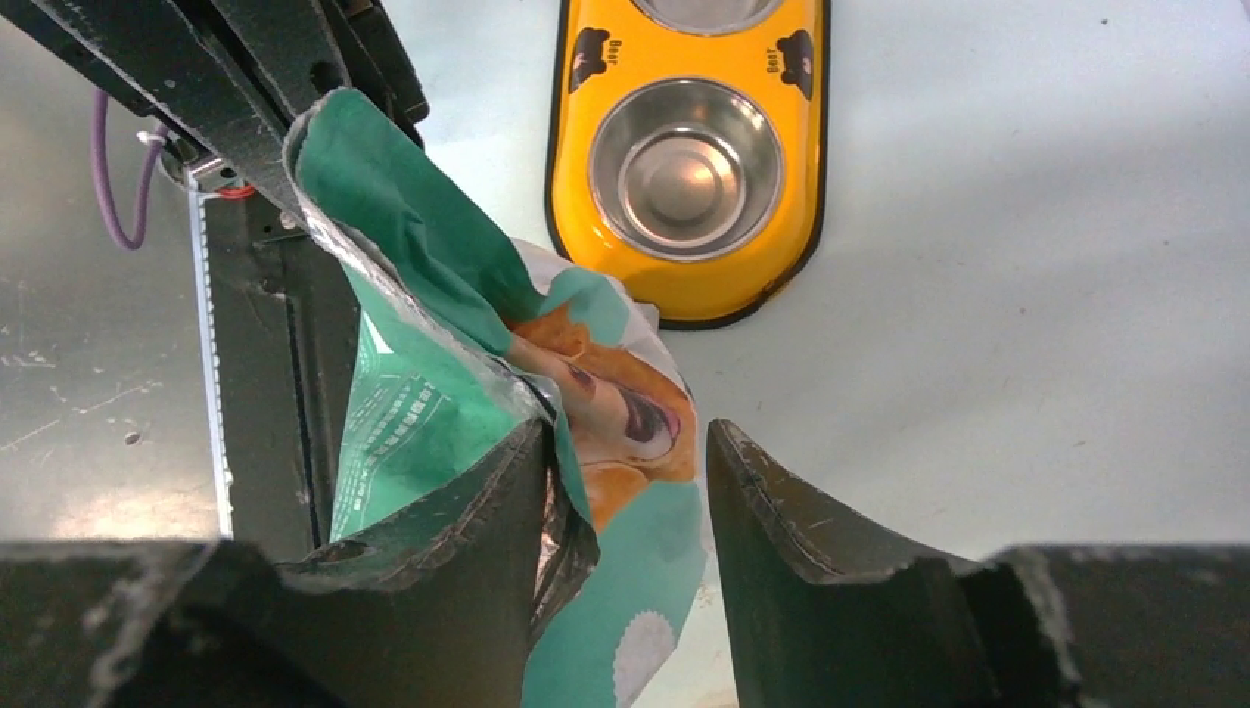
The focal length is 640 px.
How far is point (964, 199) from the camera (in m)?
0.490
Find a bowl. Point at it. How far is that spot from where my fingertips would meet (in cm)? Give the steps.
Where the fingertips would meet: at (628, 429), depth: about 14.9 cm
Bowl: at (687, 162), depth: about 47.8 cm
Forward = object depth - fingertip depth = 47.8 - 14.9 = 32.9 cm
Right of the fingertips: about 4.4 cm
Down from the fingertips: about -16.3 cm
Straight-line distance = sqrt(forward^2 + right^2 + down^2) = sqrt(32.9^2 + 4.4^2 + (-16.3)^2) = 37.0 cm
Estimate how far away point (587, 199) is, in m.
0.460
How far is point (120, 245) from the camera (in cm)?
49.3
